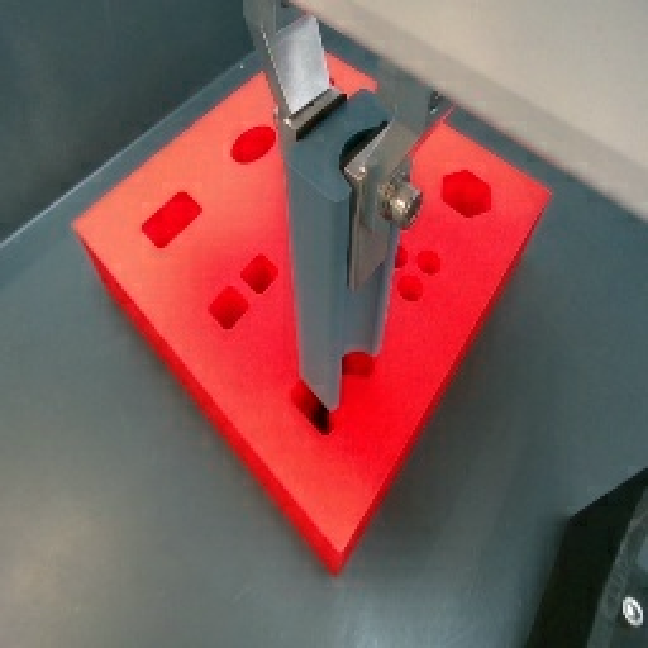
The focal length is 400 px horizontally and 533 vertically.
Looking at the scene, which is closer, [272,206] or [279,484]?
[279,484]

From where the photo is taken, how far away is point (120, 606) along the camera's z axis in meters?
0.203

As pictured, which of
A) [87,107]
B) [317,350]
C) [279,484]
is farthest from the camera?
[87,107]

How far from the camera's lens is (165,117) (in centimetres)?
38.1

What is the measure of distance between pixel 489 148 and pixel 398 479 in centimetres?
25.8

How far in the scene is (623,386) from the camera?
0.258m

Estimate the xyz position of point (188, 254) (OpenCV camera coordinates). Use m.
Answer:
(-0.078, -0.032, 0.241)

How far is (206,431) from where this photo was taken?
0.802 ft

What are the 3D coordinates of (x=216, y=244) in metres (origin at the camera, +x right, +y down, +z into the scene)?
(-0.062, -0.037, 0.245)

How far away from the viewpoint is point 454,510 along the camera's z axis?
0.735 feet

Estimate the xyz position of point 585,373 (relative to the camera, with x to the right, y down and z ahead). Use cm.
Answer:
(18.0, 2.5, 26.2)

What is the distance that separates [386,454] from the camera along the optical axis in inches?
7.41

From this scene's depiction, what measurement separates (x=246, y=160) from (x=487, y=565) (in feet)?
0.847

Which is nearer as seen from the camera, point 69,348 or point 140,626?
point 140,626

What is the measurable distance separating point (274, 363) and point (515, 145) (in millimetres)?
295

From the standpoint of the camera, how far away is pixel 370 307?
17.1 cm

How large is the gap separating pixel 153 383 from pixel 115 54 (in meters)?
0.218

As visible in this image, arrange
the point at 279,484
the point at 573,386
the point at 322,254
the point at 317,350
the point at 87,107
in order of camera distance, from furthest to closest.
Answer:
the point at 87,107, the point at 573,386, the point at 279,484, the point at 317,350, the point at 322,254

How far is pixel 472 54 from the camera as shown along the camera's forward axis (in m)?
0.067

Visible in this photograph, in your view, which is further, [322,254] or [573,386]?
[573,386]

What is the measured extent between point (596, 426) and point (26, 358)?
37.6 centimetres

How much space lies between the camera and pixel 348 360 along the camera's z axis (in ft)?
0.739

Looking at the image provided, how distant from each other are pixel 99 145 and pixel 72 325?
0.449ft
